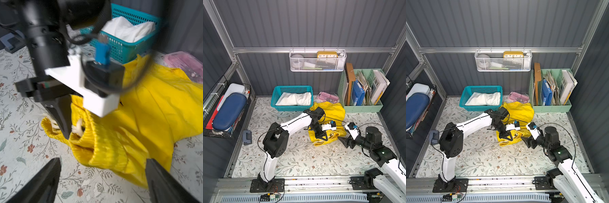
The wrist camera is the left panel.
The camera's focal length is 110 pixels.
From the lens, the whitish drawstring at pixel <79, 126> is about 158 mm away.
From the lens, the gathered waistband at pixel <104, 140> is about 127 mm away.
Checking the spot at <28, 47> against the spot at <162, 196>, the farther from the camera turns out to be the spot at <28, 47>.
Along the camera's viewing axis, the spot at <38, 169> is 264 mm out.
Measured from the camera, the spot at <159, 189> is 78 mm away.
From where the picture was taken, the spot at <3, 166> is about 269 mm away.
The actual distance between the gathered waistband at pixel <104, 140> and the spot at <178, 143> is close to 255 mm.
